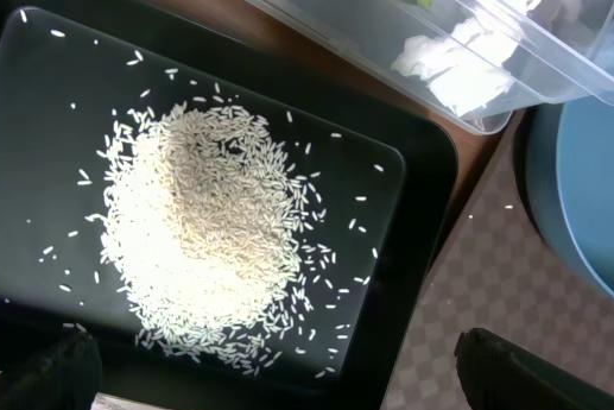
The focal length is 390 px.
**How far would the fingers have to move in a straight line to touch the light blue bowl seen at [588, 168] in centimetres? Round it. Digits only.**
30

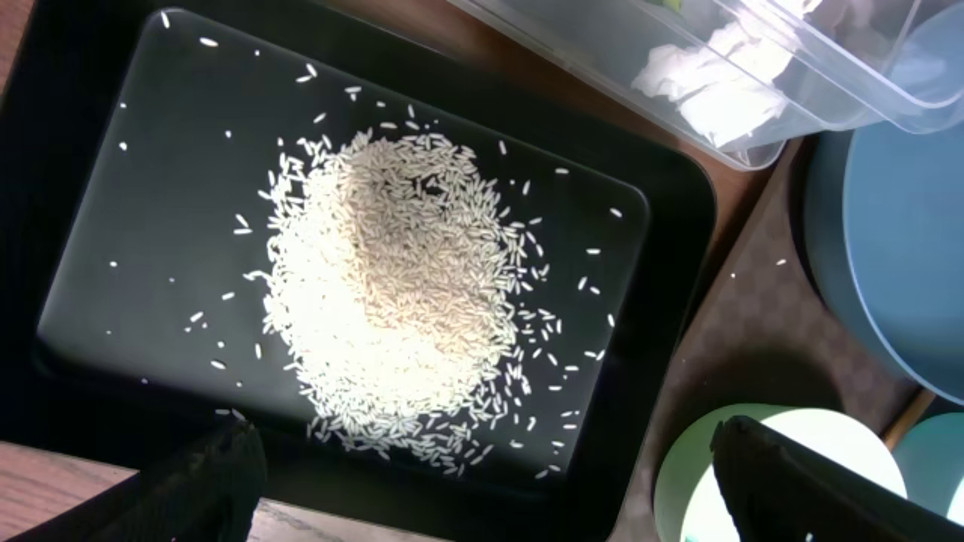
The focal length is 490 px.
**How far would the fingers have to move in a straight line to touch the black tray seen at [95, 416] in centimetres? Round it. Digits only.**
19

